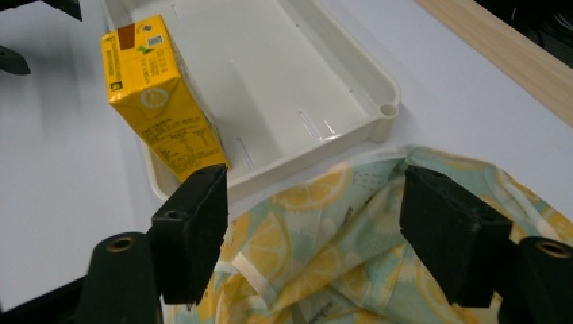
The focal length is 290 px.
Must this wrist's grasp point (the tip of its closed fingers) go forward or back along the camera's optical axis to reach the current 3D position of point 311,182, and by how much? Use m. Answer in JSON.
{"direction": "forward", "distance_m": 0.067}

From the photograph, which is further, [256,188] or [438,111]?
[438,111]

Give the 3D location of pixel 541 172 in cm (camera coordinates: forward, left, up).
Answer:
(23.9, -20.9, -0.8)

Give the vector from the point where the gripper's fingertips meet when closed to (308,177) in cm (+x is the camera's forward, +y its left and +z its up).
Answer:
(12.7, -1.0, -0.6)

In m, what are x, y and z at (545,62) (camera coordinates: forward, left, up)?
(0.321, -0.285, 0.109)

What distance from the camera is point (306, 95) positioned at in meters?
0.288

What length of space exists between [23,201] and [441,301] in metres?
0.334

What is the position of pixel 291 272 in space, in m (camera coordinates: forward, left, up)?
(0.156, -0.003, -0.058)

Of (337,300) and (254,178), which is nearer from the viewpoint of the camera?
(337,300)

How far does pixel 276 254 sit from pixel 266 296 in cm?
2.3

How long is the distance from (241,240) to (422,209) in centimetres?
11.1

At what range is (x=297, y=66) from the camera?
1.013ft

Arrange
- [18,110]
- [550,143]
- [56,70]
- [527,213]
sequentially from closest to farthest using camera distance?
[527,213] < [550,143] < [18,110] < [56,70]

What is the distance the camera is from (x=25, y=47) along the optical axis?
14.11 inches

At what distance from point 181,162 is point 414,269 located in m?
0.174

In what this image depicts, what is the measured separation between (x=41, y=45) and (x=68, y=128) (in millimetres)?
154

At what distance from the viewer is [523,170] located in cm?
24.0

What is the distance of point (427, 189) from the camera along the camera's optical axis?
3.29 inches

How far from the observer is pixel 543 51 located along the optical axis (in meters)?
0.328

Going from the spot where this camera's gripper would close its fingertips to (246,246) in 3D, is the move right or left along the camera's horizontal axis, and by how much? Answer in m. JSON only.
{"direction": "left", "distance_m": 0.030}

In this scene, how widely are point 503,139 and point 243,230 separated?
237 mm

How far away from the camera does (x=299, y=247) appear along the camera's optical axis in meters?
0.156

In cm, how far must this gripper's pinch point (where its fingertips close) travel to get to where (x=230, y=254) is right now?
9.2

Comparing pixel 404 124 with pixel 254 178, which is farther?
pixel 404 124

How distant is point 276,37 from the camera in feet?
1.099

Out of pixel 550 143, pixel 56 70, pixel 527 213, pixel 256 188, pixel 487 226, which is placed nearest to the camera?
pixel 487 226

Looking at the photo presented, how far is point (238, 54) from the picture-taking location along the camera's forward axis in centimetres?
32.6
